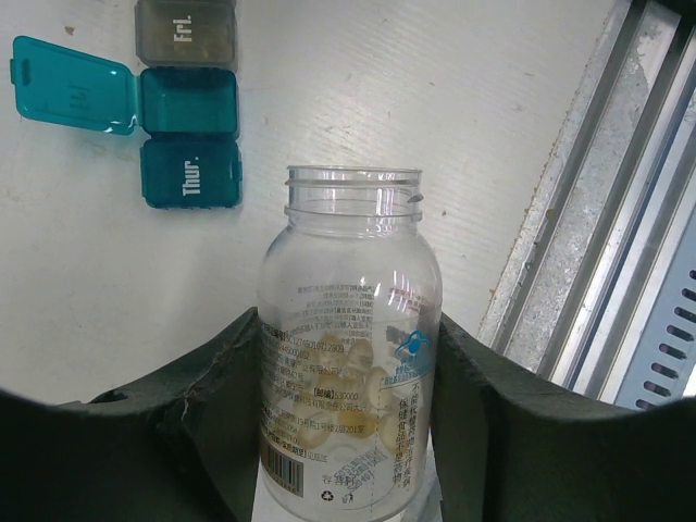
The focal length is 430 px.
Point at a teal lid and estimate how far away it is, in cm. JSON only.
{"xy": [69, 87], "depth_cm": 15.2}
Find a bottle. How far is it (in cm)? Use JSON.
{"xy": [351, 280], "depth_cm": 9.8}
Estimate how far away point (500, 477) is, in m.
0.070
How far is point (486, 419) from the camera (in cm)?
7.7
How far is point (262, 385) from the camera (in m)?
0.116
